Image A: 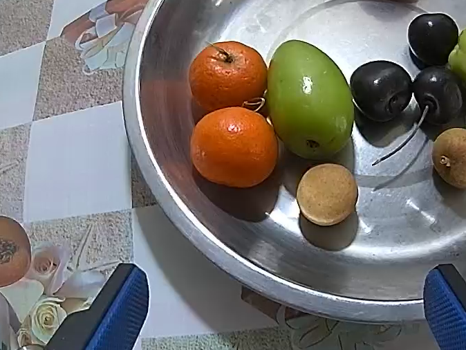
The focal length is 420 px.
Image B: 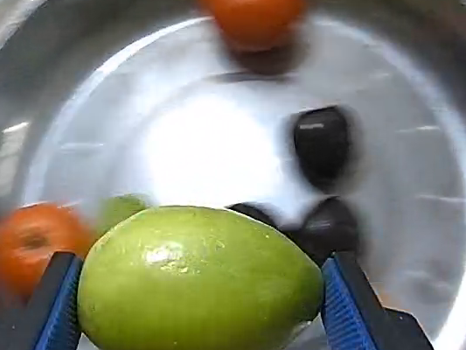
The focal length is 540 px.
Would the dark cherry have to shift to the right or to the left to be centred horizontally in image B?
left
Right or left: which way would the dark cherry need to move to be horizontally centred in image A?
left
